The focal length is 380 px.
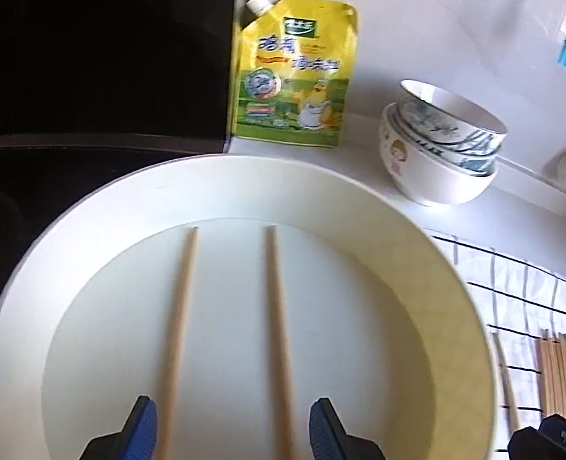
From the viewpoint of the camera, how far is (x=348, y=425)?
20.3cm

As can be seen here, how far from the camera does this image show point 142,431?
9.0 centimetres

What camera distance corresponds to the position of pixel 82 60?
322 millimetres

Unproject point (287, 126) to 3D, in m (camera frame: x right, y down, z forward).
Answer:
(0.007, -0.119, 0.420)

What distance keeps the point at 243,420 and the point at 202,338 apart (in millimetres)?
59

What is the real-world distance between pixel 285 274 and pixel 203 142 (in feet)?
0.658

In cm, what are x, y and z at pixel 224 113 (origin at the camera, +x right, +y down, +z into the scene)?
(-5.6, -12.2, 37.5)

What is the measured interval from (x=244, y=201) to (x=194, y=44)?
0.543 feet

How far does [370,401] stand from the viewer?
0.217 metres

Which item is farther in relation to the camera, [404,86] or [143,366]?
[404,86]

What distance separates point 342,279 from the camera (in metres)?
0.277

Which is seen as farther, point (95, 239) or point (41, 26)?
point (41, 26)

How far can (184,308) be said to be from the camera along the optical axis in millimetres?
238

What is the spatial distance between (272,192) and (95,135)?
242mm

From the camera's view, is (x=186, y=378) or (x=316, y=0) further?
(x=316, y=0)

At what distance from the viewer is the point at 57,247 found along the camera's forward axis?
0.669 ft

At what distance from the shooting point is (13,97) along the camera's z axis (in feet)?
1.125

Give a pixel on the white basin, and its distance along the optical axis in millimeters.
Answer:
(451,292), 231 millimeters
